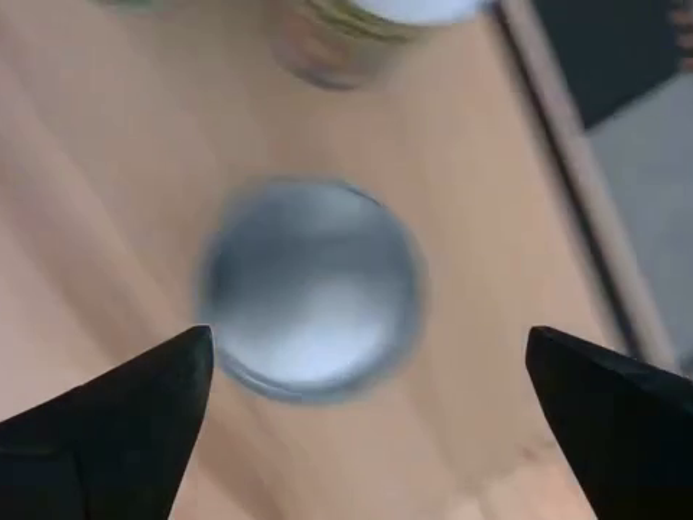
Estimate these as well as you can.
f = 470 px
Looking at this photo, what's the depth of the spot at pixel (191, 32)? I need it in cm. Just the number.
21.2
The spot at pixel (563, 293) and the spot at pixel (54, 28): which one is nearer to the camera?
spot at pixel (54, 28)
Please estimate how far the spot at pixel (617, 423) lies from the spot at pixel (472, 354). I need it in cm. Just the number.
19.9
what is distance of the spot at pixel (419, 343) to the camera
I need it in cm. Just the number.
26.6
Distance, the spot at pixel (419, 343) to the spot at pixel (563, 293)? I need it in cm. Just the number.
9.2
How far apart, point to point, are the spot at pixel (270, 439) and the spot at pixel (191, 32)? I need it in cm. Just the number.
24.1
